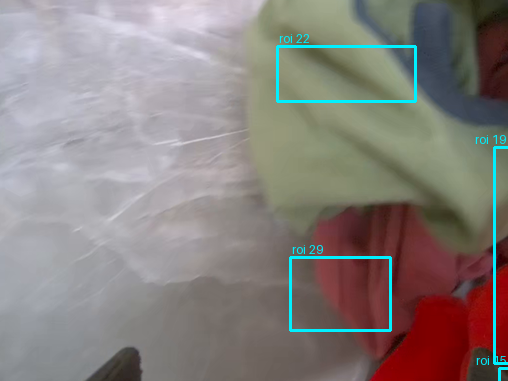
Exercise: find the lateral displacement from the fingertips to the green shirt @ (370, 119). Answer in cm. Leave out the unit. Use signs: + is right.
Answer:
+2.6
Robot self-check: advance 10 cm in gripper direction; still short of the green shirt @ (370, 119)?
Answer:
no
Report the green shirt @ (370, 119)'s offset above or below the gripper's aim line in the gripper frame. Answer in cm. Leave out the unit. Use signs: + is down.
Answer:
-5.2
